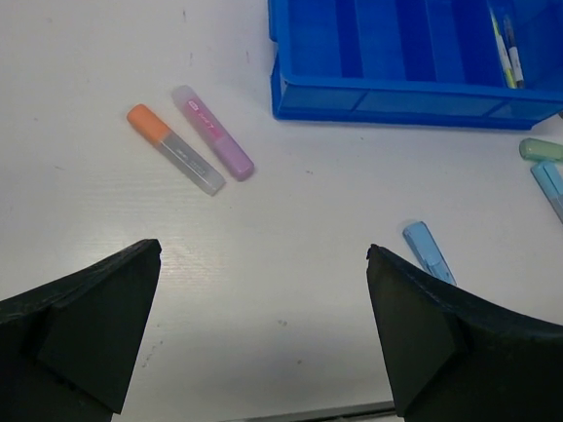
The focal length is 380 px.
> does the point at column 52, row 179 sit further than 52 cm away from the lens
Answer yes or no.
no
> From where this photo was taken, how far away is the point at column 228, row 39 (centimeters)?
43.5
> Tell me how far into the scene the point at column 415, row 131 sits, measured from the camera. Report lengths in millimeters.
454
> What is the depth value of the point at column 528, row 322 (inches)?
3.0
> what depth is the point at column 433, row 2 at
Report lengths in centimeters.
50.0
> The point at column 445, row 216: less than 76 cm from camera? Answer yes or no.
yes
